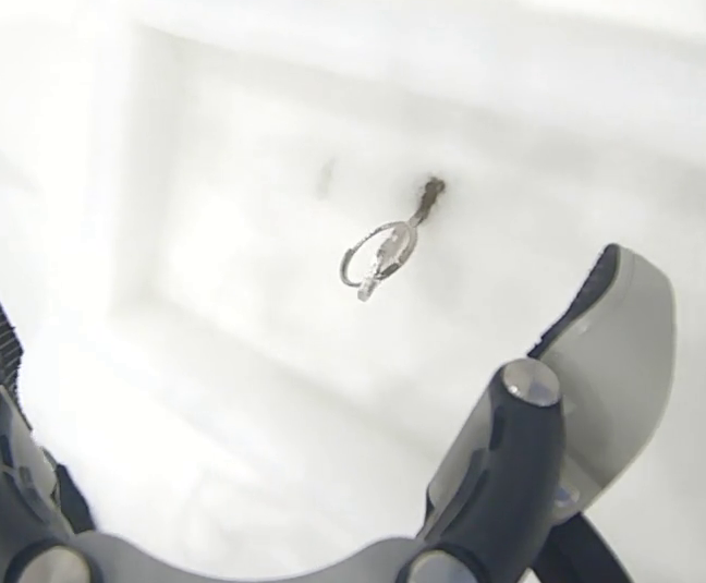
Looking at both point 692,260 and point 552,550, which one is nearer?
point 552,550

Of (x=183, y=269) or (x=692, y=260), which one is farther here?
(x=183, y=269)

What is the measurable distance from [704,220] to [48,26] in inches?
11.09

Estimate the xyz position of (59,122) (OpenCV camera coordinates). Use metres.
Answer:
(-0.154, -0.087, 0.244)

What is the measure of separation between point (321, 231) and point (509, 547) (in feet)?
0.427

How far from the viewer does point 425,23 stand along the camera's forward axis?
144 millimetres

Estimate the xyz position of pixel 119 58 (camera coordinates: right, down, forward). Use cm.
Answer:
(-8.6, -8.5, 17.2)

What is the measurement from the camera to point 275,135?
0.596ft

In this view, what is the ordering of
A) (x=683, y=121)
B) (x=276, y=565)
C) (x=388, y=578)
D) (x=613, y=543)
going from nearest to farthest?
(x=388, y=578)
(x=683, y=121)
(x=613, y=543)
(x=276, y=565)

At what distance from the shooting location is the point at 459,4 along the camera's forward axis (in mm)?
147

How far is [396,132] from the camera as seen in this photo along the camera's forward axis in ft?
0.538

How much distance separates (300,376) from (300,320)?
2.7 cm

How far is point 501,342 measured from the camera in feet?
0.575

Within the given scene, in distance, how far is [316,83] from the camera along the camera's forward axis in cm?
16.9

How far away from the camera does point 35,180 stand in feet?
0.866

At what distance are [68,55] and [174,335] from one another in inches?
5.88

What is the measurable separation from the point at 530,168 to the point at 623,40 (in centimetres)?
3.9

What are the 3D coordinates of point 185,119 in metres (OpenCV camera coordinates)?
(-0.067, -0.068, 0.195)

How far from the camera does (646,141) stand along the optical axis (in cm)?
13.9

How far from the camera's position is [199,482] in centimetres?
28.0

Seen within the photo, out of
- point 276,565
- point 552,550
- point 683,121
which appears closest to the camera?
point 552,550

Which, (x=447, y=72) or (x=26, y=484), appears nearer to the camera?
(x=26, y=484)

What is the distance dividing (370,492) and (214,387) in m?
0.082
